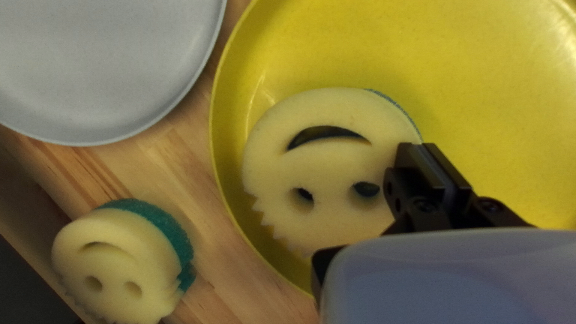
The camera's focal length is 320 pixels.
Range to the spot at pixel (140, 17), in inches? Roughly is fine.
About 8 in from the camera.
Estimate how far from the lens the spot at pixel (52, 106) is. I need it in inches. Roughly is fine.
I'd say 10 in.
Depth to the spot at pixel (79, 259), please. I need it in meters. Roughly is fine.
Estimated at 0.24 m.
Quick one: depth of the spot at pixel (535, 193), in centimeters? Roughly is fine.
That's 20 cm.
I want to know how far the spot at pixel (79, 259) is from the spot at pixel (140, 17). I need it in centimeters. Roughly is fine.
Looks like 18 cm.
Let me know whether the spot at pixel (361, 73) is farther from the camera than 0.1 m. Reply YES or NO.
YES
